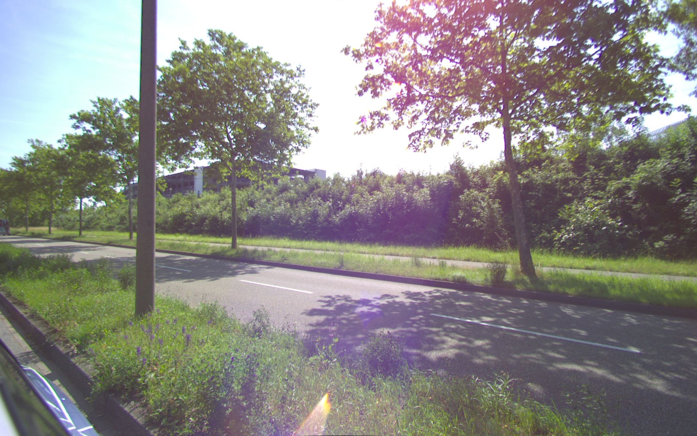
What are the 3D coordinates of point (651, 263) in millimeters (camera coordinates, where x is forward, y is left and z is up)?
(13593, -11572, -1695)

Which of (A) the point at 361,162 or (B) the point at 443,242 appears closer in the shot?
(B) the point at 443,242

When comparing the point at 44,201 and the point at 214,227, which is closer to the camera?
the point at 214,227

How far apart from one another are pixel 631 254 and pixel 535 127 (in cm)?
872

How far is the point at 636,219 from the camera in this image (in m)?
17.8

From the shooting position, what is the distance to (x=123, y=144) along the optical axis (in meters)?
27.7

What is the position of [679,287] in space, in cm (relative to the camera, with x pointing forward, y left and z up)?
(802, -744, -152)

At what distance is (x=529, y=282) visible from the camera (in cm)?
890

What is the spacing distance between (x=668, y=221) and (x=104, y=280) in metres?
22.6

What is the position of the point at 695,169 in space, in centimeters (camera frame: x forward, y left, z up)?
(1816, -1764, 232)

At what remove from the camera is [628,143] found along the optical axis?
22.4 meters

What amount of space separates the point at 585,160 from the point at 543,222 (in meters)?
6.88

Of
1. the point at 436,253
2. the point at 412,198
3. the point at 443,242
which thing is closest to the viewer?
the point at 436,253

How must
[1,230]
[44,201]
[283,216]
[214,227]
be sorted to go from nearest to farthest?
[283,216]
[214,227]
[1,230]
[44,201]

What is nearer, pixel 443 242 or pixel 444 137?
pixel 444 137

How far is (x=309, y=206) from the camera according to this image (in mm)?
34487

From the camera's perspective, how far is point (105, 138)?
2755 cm

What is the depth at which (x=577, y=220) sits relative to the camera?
17808 mm

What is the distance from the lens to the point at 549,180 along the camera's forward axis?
71.0 feet

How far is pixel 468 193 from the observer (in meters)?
23.8

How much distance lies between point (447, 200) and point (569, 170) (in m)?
8.21

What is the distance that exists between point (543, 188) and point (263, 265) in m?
16.9

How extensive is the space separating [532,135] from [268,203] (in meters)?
32.7
